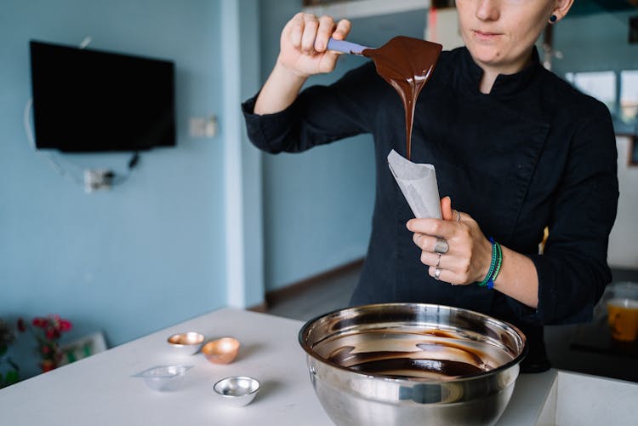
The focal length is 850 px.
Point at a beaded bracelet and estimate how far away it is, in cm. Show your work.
Location: (492, 265)
Edges: (488, 288), (498, 243)
Apparent size = √((498 − 488)² + (288 − 243)²) = 46 px
Actual size ≈ 5.9 cm
Depth = focal length × actual size ÷ apparent size = 850 × 5.9 ÷ 46 = 109.0 cm
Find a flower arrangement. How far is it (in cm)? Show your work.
Location: (48, 338)
Edges: (45, 317), (51, 369)
Apparent size = √((51 − 45)² + (369 − 317)²) = 52 px
Actual size ≈ 15.2 cm
Depth = focal length × actual size ÷ apparent size = 850 × 15.2 ÷ 52 = 248.5 cm
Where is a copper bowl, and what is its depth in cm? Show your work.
Location: (221, 350)
Edges: (202, 353), (239, 346)
Apparent size = √((239 − 202)² + (353 − 346)²) = 38 px
Actual size ≈ 5.3 cm
Depth = focal length × actual size ÷ apparent size = 850 × 5.3 ÷ 38 = 118.6 cm
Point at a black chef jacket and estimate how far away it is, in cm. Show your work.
Location: (482, 178)
Edges: (253, 99), (607, 234)
Apparent size = √((607 − 253)² + (234 − 99)²) = 379 px
Actual size ≈ 58.2 cm
Depth = focal length × actual size ÷ apparent size = 850 × 58.2 ÷ 379 = 130.5 cm
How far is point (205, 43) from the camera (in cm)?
321.3
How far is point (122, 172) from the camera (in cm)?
281.6
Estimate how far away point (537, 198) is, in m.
1.27
